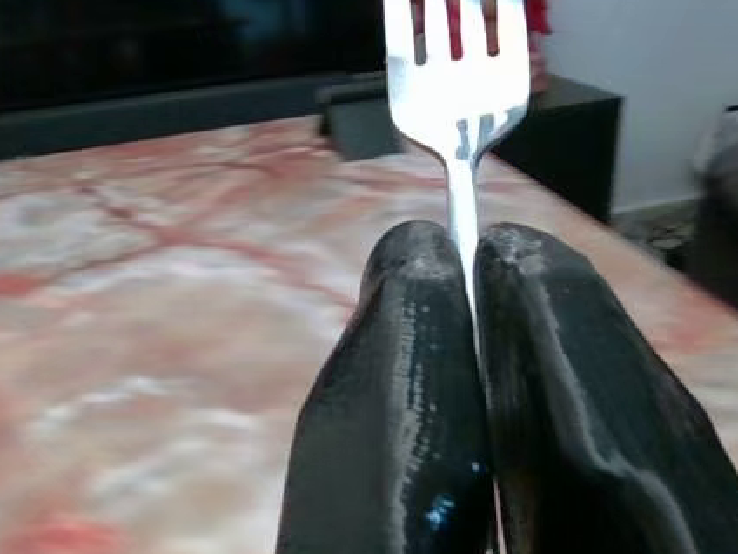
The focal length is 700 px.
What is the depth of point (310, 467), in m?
0.062
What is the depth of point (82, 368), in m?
0.381
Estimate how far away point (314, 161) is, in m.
0.685
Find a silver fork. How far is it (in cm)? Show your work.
Position in the image: (455, 107)
Opposite edges: (390, 101), (528, 93)
Span in the image = √((528 − 390)² + (101 − 93)²) = 138 px
Actual span ≈ 2.3 cm
Distance = focal length × actual span ÷ span in the image = 700 × 2.3 ÷ 138 = 11.7 cm
